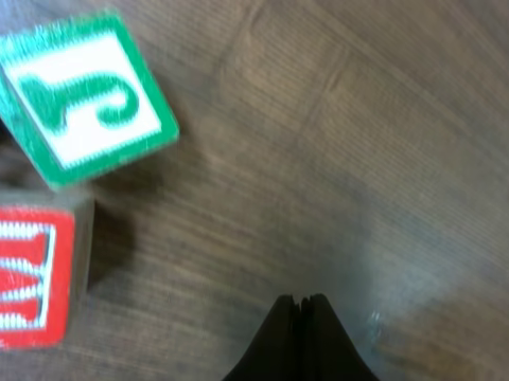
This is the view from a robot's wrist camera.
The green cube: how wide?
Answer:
3.0 cm
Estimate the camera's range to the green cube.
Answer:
7.1 cm
